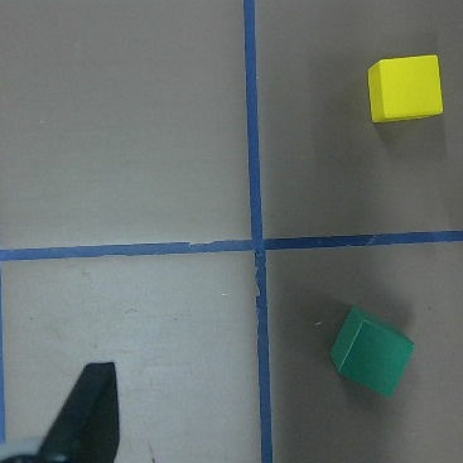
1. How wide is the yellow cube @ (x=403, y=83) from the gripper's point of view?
About 58 mm.
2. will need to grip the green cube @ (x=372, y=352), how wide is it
About 59 mm.
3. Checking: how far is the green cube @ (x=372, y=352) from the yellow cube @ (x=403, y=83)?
About 224 mm.
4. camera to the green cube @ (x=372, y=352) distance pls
About 483 mm.
